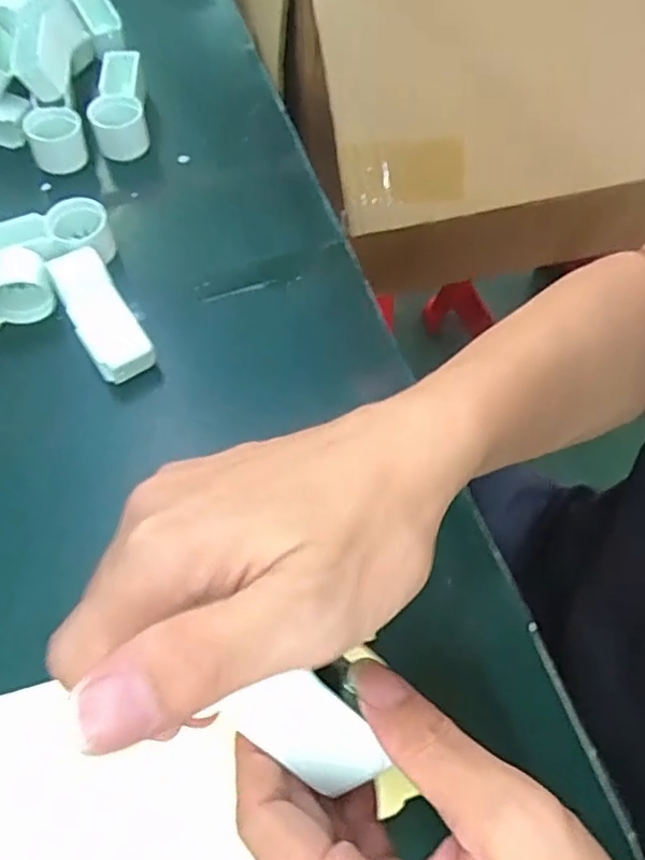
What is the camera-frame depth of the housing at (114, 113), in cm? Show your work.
Opposite edges: (111, 50), (121, 162)
Actual size across the view ~ 9.1 cm
Apparent size = sqrt((121 - 111)**2 + (162 - 50)**2) = 112 px
Focal length ~ 640 px
Distance from the camera = focal length * actual size / apparent size = 640 * 9.1 / 112 = 52.0 cm
